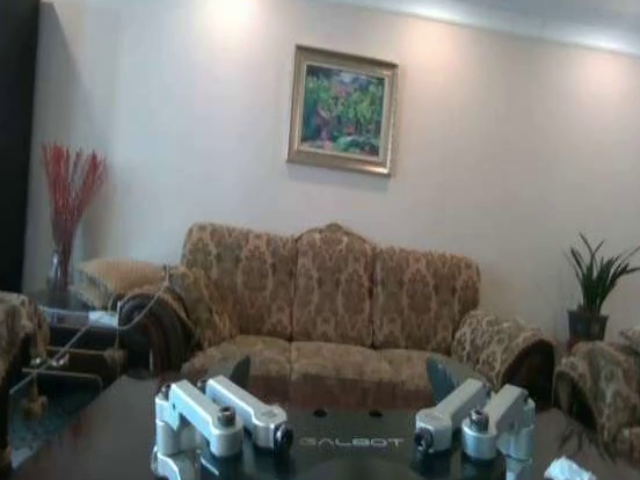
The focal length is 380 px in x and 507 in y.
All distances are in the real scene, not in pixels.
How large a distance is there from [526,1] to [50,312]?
12.079ft

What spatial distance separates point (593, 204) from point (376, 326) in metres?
2.068

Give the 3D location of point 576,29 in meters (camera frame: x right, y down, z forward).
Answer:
(2.120, -1.302, 3.086)

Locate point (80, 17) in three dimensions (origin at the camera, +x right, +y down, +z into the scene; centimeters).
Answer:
(-175.7, -122.1, 274.9)

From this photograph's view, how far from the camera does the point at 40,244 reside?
8.881 ft

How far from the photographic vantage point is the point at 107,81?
108.81 inches

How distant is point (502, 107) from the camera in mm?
3039

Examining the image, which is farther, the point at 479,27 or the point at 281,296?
the point at 479,27

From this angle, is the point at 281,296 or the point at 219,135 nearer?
the point at 281,296

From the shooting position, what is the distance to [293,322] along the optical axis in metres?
2.509

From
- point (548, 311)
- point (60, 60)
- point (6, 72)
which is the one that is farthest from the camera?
point (548, 311)

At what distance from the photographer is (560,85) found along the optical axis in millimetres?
3082

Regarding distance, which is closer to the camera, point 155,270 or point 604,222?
point 155,270

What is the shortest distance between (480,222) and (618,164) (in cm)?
126.7

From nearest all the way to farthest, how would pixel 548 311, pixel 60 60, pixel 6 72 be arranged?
1. pixel 6 72
2. pixel 60 60
3. pixel 548 311

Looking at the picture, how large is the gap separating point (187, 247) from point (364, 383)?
1.360 m

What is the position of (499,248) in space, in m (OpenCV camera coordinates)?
(1.445, 0.052, 3.023)

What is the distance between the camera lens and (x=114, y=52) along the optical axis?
9.087 ft

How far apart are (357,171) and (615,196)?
2.183 m

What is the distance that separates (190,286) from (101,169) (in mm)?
1260

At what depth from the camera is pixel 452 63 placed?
3.005 m

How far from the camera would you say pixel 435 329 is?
2568 mm

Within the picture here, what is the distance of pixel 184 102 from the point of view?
281.4cm
